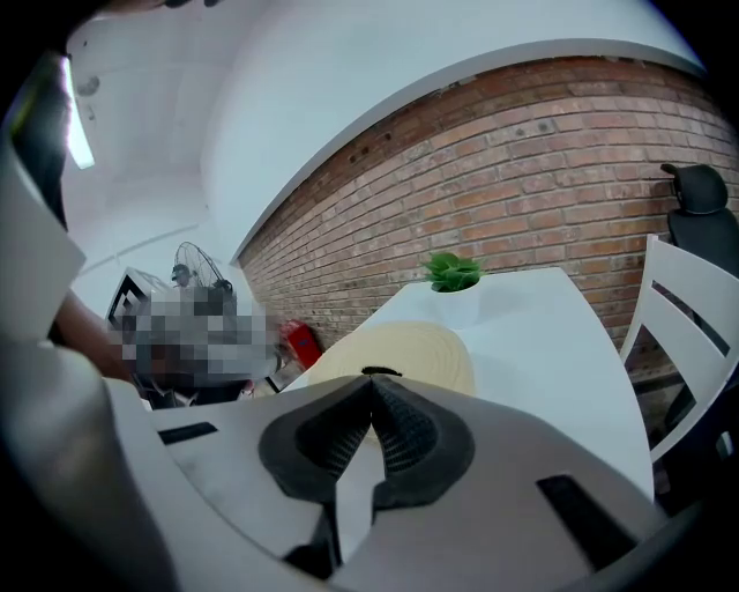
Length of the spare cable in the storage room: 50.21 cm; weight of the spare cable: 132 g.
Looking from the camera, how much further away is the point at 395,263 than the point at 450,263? Roughly 17.7 inches
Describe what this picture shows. A gripper points toward a white table with a round-cornered tan mat and a potted green plant on it, in a room with a brick wall.
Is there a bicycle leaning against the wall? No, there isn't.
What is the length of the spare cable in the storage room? The spare cable is 50.21 cm long.
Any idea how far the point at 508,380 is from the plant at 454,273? Roughly 8.3 inches
